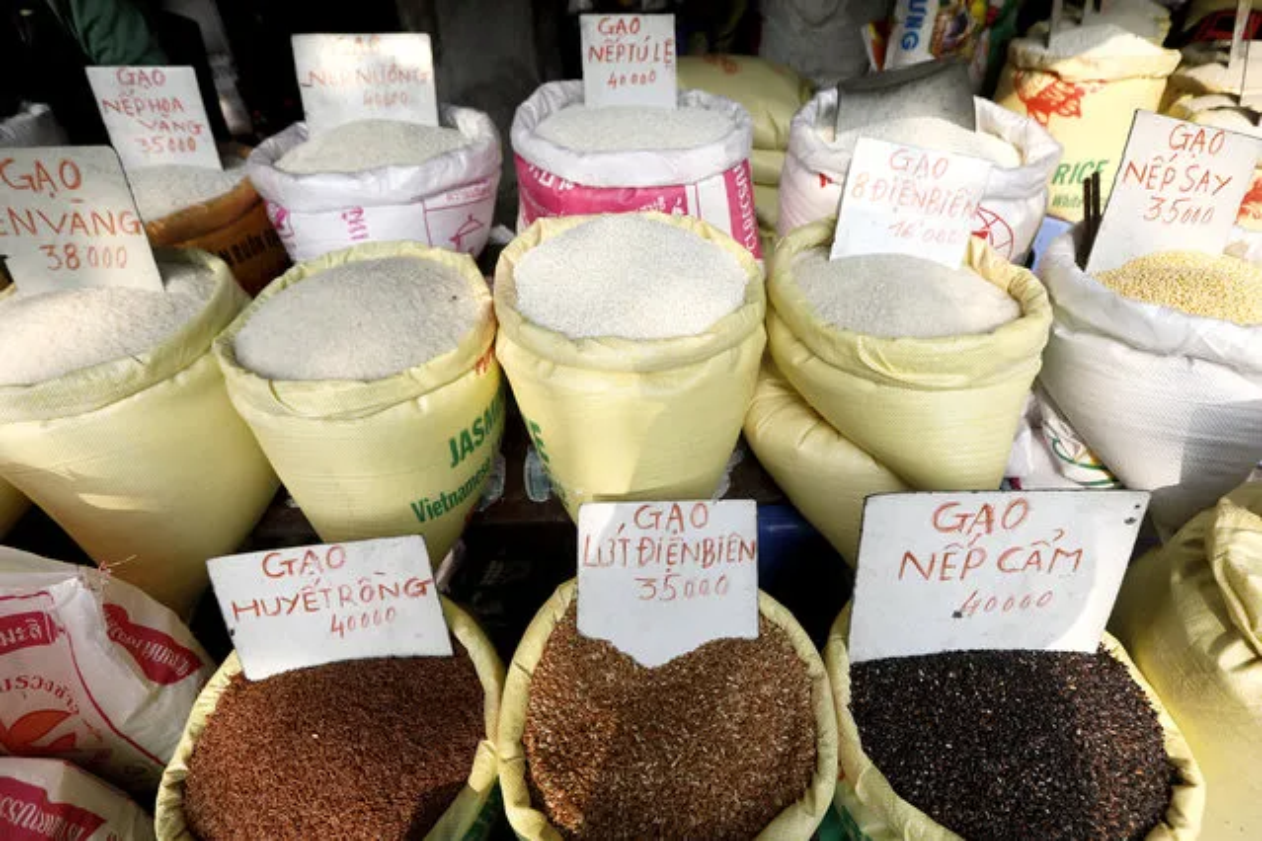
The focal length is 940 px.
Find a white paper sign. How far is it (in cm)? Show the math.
Pixel: (988, 569)
Edges: (858, 593), (1134, 541)
Size in pixels = √((1134 - 858)² + (593 - 541)²) = 281 px
Real size ≈ 30.5 cm
Depth = focal length × real size / size in pixels = 940 × 30.5 / 281 = 102.0 cm
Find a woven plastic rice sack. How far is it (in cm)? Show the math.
Pixel: (382, 425)
Edges: (216, 346), (488, 476)
Size in pixels = √((488 - 216)² + (476 - 346)²) = 301 px
Real size ≈ 35.3 cm
Depth = focal length × real size / size in pixels = 940 × 35.3 / 301 = 110.2 cm
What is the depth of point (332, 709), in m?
1.04
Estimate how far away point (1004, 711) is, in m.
1.04
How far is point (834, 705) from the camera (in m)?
1.02
